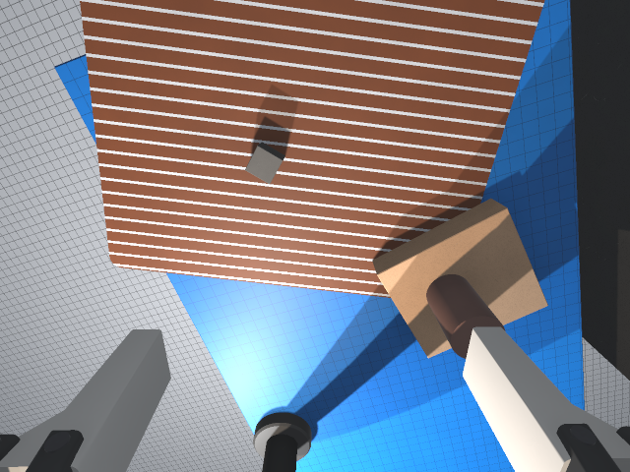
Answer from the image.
The distance from the camera to the block at (265, 162) is 0.35 m.
In camera coordinates, the point at (526, 150) has a depth of 0.38 m.
The point at (448, 393) sits 0.51 m from the camera.
Comparing how far the point at (247, 397) and the cylinder at (459, 311) are from the camera, the nearer is the cylinder at (459, 311).
From the viewpoint of this photo, the box at (470, 256) is 0.38 m away.
The point at (414, 328) has a depth from the camera of 0.42 m.
